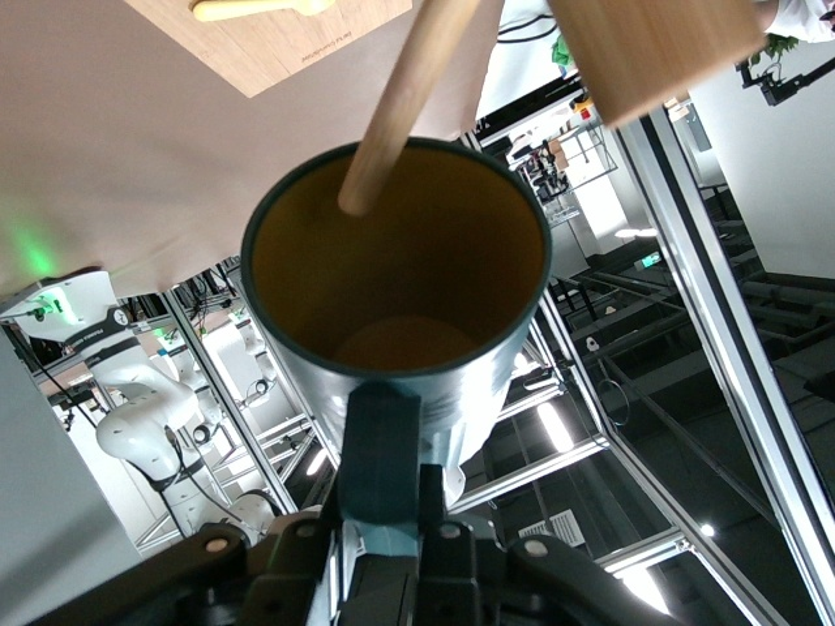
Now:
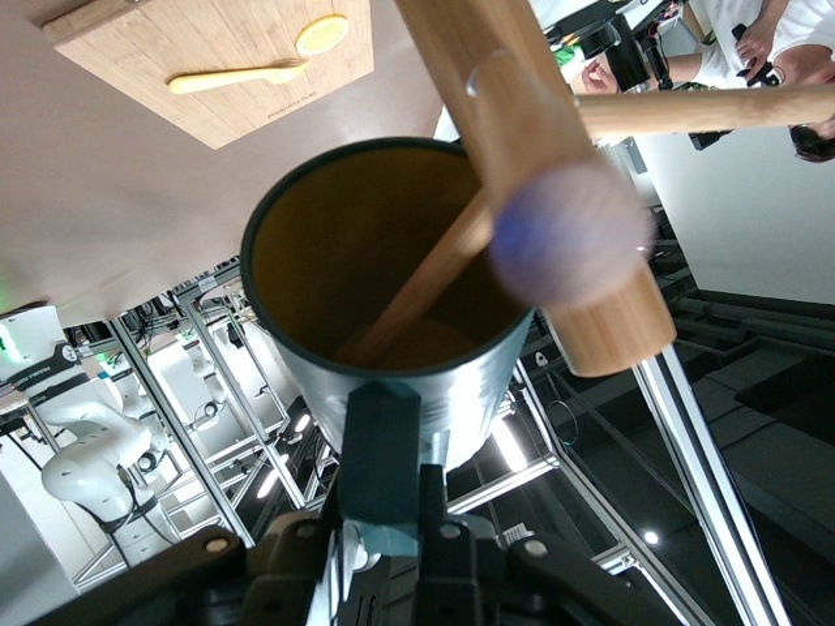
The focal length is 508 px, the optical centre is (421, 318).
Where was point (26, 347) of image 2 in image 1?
[81, 310]
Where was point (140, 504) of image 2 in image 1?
[187, 465]
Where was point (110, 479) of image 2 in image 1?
[158, 439]
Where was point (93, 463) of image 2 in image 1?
[142, 423]
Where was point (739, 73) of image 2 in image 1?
[821, 18]
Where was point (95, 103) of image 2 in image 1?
[122, 33]
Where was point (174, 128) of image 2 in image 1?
[206, 70]
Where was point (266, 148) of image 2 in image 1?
[304, 101]
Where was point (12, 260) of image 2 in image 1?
[61, 217]
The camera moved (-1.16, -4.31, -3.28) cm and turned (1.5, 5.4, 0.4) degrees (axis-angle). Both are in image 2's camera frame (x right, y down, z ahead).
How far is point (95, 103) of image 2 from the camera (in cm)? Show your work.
In image 1: (122, 33)
Lens distortion: small
Corrected for the turn = (122, 33) rotated by (-1.5, -5.4, -0.4) degrees = (57, 35)
Parallax in y = 35 - 103 = -68 px
Pixels from centre = 35 - 318 = -283 px
Depth = (focal length * move down - pixels from centre * move ahead) / parallax = (508 * (-4.31) - (-283) * (-3.28)) / (-68) = (-2189.48 - 928.24) / (-68) = -3117.72 / (-68) = 45.8 cm
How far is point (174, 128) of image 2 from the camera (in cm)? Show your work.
In image 1: (206, 70)
Lens distortion: small
Corrected for the turn = (206, 70) rotated by (-1.5, -5.4, -0.4) degrees = (148, 77)
Parallax in y = 77 - 128 = -51 px
Pixels from centre = 77 - 318 = -241 px
Depth = (focal length * move down - pixels from centre * move ahead) / parallax = (508 * (-4.31) - (-241) * (-3.28)) / (-51) = (-2189.48 - 790.48) / (-51) = -2979.96 / (-51) = 58.4 cm
